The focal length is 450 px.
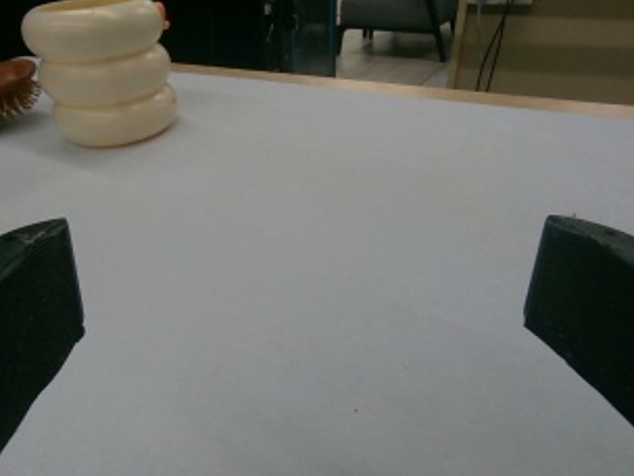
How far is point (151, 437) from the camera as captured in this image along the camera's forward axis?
0.473 feet

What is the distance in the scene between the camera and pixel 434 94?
481 mm

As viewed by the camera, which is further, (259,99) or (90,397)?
(259,99)

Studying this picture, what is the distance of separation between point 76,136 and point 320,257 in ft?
0.797

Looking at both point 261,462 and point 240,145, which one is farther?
point 240,145

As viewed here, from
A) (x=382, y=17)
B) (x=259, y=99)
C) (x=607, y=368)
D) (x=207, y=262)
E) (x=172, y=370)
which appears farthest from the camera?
(x=382, y=17)

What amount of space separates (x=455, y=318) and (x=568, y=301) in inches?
4.17

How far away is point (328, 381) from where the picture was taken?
16.4cm

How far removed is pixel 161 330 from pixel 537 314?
5.61 inches

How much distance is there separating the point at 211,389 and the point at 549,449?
4.31 inches

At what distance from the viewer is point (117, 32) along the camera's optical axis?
30.6 cm

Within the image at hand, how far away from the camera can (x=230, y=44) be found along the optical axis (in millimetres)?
1510

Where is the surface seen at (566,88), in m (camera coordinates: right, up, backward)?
(0.698, 0.421, -1.354)

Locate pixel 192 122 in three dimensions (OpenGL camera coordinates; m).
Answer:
(-0.110, 0.102, -0.392)

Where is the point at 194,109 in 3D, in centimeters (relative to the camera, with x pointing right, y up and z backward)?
(-11.6, 12.2, -42.1)

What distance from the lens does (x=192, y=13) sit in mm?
1371

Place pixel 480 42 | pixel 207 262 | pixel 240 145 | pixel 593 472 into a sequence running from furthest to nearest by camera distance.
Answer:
1. pixel 480 42
2. pixel 240 145
3. pixel 207 262
4. pixel 593 472

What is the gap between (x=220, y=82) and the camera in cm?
49.5

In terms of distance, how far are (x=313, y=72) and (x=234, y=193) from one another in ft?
6.122

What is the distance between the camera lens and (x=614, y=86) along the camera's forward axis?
1.292 meters

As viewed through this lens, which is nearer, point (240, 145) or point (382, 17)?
point (240, 145)

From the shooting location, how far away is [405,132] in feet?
1.161

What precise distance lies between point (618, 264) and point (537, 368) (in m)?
0.106
